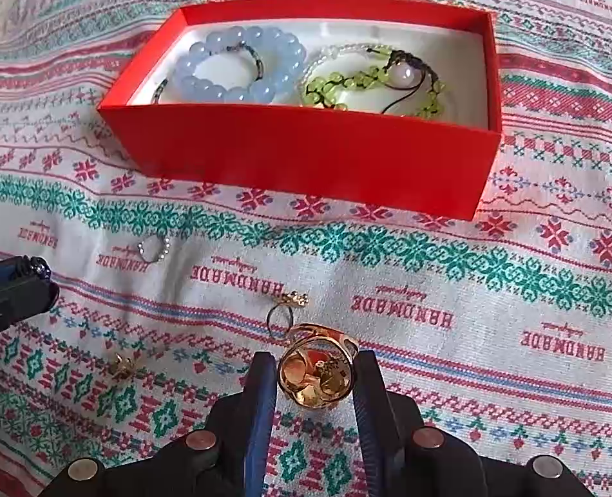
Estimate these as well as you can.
depth at the spot at pixel (206, 383): 0.15 meters
depth at the spot at pixel (53, 42): 0.31 meters
depth at the spot at pixel (482, 393): 0.13 meters
depth at the spot at pixel (400, 11): 0.17 meters
depth at the spot at pixel (411, 418): 0.08 meters
depth at the spot at pixel (381, 340): 0.15 meters
the spot at pixel (234, 443) observed depth: 0.08 meters
